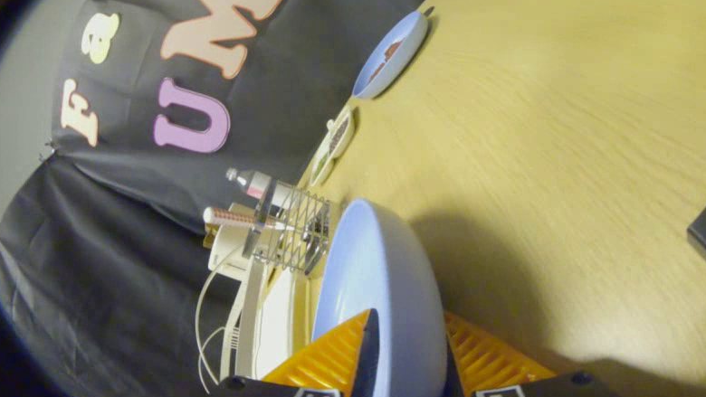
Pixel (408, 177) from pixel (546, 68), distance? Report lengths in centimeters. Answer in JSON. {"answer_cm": 17}
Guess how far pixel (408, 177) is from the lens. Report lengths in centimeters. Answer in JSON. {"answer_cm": 29}
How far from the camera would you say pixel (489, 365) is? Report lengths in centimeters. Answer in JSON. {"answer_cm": 8}
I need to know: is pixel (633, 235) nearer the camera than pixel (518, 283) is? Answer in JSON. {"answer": true}
